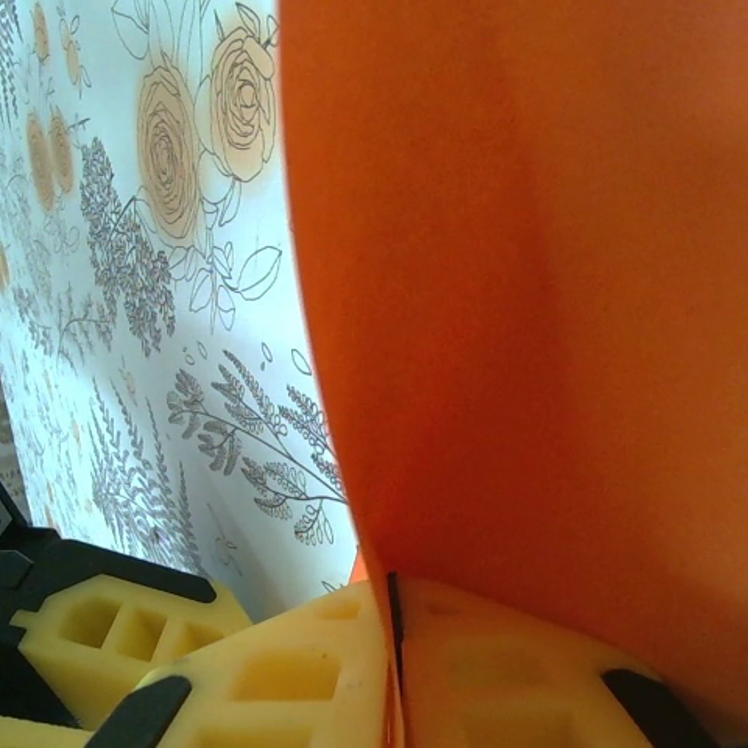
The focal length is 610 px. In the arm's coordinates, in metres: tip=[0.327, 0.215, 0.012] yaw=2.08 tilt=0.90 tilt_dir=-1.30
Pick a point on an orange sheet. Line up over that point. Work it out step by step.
Orange sheet: pixel (591, 218)
Going straight down, the gripper lands at: (426, 590)
Gap right in the picture ≈ 0.027 m
Gap up in the picture ≈ 0.057 m
Picture right, in the arm's axes = (cos(yaw), sin(yaw)) = (cos(2.08), sin(2.08)) = (-0.487, 0.873)
Picture up, in the arm's axes = (-sin(yaw), cos(yaw)) = (-0.873, -0.487)
Move = gap right * picture right + gap up * picture up = 0.027 * (-0.487, 0.873) + 0.057 * (-0.873, -0.487) = (-0.063, -0.004) m
New position = tip + move = (0.327, 0.215) + (-0.063, -0.004) = (0.264, 0.211) m
Distance to move = sqrt((-0.063)^2 + (-0.004)^2) = 0.063 m
Lined up before moving (within 0.02 m)? 0.063 >= 0.02, so no
